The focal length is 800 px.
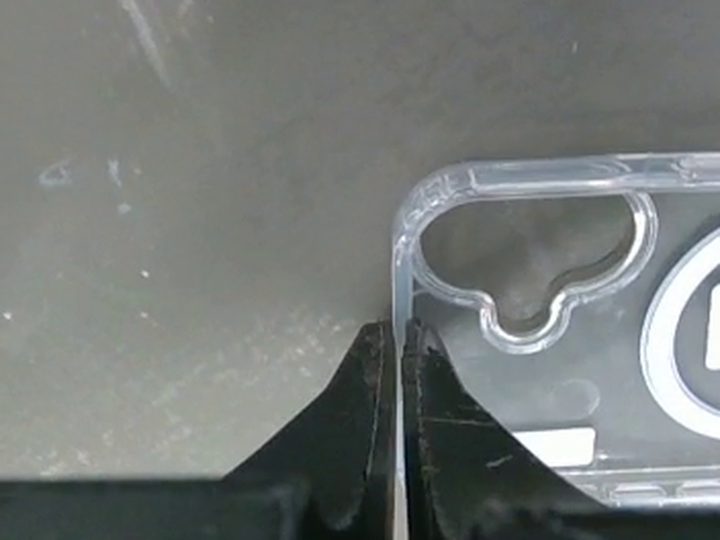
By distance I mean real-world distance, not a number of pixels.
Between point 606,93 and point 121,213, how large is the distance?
0.09 m

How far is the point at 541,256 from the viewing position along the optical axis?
0.15m

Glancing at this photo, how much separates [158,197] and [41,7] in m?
0.04

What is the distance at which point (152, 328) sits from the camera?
159mm

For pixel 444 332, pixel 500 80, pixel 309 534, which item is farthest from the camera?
pixel 444 332

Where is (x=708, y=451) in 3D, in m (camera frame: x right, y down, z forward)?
(0.075, 0.039, 0.169)

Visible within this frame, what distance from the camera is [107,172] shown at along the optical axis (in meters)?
0.14

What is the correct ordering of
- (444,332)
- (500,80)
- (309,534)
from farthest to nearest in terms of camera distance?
(444,332) > (500,80) > (309,534)

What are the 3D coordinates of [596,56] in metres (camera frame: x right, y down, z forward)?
(0.040, -0.036, 0.132)

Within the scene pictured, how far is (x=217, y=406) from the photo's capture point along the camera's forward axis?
0.17 metres

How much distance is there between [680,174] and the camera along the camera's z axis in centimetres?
14.1

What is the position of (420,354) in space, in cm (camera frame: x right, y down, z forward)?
(0.9, 1.3, 12.3)

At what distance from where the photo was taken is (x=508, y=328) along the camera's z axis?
0.16m

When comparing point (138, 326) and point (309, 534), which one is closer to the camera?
point (309, 534)

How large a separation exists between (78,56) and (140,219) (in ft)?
0.10

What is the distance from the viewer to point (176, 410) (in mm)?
168

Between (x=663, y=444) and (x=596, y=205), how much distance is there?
5.9 centimetres

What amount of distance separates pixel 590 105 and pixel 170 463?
113mm

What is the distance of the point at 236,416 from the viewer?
0.552 feet

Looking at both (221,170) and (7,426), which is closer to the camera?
(221,170)

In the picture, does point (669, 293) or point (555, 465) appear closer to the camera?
point (669, 293)

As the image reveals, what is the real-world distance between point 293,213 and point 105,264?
3.7 cm

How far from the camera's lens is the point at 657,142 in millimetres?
139
